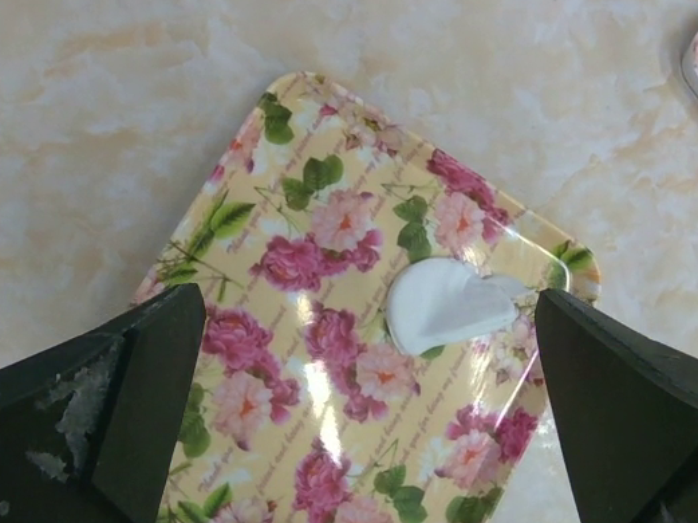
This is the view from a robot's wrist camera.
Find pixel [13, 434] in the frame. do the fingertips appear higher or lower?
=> higher
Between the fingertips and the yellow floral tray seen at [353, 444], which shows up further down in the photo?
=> the yellow floral tray seen at [353, 444]
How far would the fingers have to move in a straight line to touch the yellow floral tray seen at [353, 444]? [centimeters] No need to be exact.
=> 18 cm
